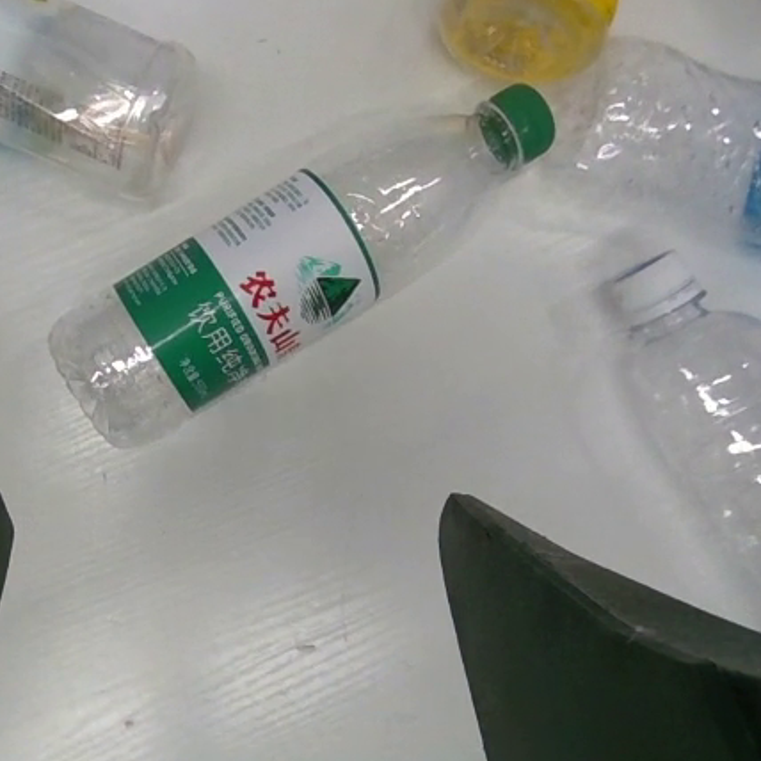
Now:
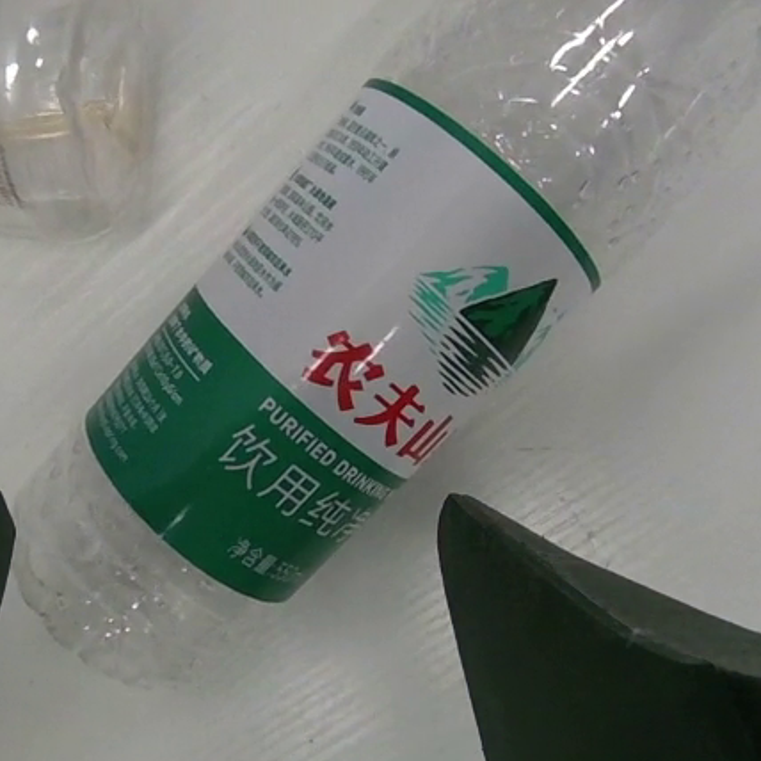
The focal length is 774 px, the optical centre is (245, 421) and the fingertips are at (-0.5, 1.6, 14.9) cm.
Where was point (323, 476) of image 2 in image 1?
[234, 338]
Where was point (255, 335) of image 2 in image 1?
[222, 262]
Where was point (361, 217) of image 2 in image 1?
[285, 224]
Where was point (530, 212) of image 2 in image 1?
[358, 249]
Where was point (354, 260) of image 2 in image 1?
[277, 242]
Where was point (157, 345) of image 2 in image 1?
[166, 258]
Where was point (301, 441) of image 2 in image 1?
[230, 317]
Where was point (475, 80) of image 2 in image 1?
[349, 185]
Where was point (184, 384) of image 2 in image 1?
[179, 277]
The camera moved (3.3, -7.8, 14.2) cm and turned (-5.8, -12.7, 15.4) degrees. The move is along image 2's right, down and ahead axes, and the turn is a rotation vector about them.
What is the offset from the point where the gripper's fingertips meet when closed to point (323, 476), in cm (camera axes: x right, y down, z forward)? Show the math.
Match in image 1: (234, 338)
Lens distortion: small
Corrected for the turn = (234, 338) rotated by (5.8, 12.7, -15.4) degrees = (374, 239)
Shift in y = 239 - 476 = -237 px
Pixels from centre = 239 - 421 = -182 px
Depth = (focal length × move down - pixels from centre × move ahead) / shift = (774 × (-7.8) - (-182) × 14.2) / (-237) = (-6037.2 - (-2584.4)) / (-237) = -3452.8 / (-237) = 14.6 cm
Right of the camera = (x - centre x) × depth / focal length = (323 - 245) × 14.6 / 774 = 1.5 cm
Down from the camera = (y - centre y) × depth / focal length = (476 - 421) × 14.6 / 774 = 1.0 cm
Offset = (right, down, depth) - fingertips = (1.5, 1.0, 14.6) - (-0.5, 1.6, 14.9) = (2.0, -0.6, -0.3) cm
Is that point where the fingertips would close? yes
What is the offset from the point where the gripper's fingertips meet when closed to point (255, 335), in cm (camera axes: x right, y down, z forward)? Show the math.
Match in image 1: (222, 262)
Lens distortion: small
Corrected for the turn = (222, 262) rotated by (5.8, 12.7, -15.4) degrees = (341, 165)
Shift in y = 165 - 335 = -170 px
Pixels from centre = 165 - 421 = -256 px
Depth = (focal length × move down - pixels from centre × move ahead) / shift = (774 × (-7.8) - (-256) × 14.2) / (-170) = (-6037.2 - (-3635.2)) / (-170) = -2402 / (-170) = 14.1 cm
Right of the camera = (x - centre x) × depth / focal length = (255 - 245) × 14.1 / 774 = 0.2 cm
Down from the camera = (y - centre y) × depth / focal length = (335 - 421) × 14.1 / 774 = -1.6 cm
Offset = (right, down, depth) - fingertips = (0.2, -1.6, 14.1) - (-0.5, 1.6, 14.9) = (0.7, -3.2, -0.8) cm
Is that point where the fingertips would close? no
